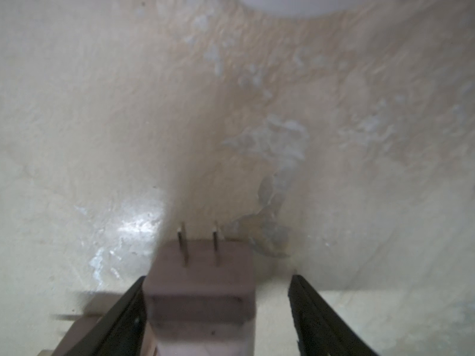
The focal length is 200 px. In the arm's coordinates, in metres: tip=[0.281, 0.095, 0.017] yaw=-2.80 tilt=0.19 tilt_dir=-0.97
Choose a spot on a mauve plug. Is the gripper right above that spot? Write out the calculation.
Mauve plug: pixel (204, 284)
Spot straight below the gripper: (222, 291)
Gap right in the image ≈ -0.006 m
Gap up in the image ≈ 0.020 m
Image right, in the arm's axes = (cos(yaw), sin(yaw)) = (cos(-2.80), sin(-2.80)) = (-0.942, -0.335)
Image up, in the arm's axes = (-sin(yaw), cos(yaw)) = (0.335, -0.942)
Move = gap right × image right + gap up × image up = -0.006 × (-0.942, -0.335) + 0.020 × (0.335, -0.942) = (0.012, -0.017) m
New position = tip + move = (0.281, 0.095) + (0.012, -0.017) = (0.293, 0.078) m
Distance to move = √(0.012² + (-0.017)²) = 0.021 m
Lined up (within 0.02 m)? 0.021 ≥ 0.02, so no
